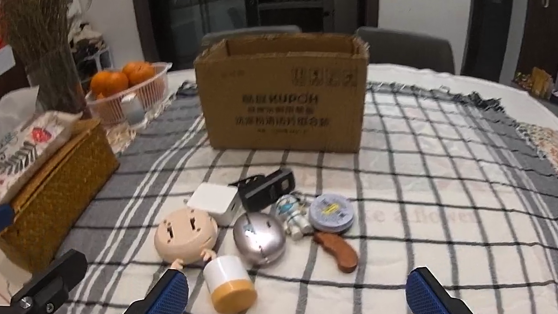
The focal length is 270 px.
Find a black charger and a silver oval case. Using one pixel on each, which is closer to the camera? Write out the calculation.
Black charger: pixel (267, 190), depth ≈ 31.3 cm
Silver oval case: pixel (259, 239), depth ≈ 25.3 cm
Compare the depths: 25.3 < 31.3
Answer: silver oval case
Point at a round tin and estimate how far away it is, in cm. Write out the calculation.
Position in the image: (330, 214)
Edges: (308, 209), (353, 216)
Apparent size = sqrt((353 - 308)^2 + (216 - 209)^2) = 46 px
Actual size ≈ 4.9 cm
Distance = focal length * actual size / apparent size = 270 * 4.9 / 46 = 28.8 cm
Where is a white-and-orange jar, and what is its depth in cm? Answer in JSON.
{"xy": [230, 285], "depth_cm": 20.6}
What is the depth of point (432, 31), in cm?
126.9
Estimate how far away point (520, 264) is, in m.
0.232
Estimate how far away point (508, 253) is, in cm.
24.6
